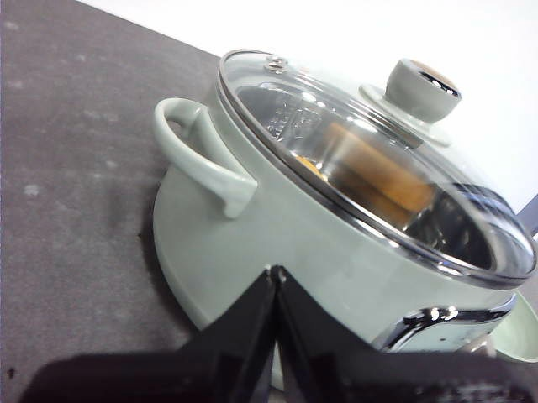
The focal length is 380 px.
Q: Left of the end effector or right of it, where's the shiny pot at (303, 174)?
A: Right.
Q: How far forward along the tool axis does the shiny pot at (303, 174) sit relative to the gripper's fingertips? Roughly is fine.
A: About 5cm.
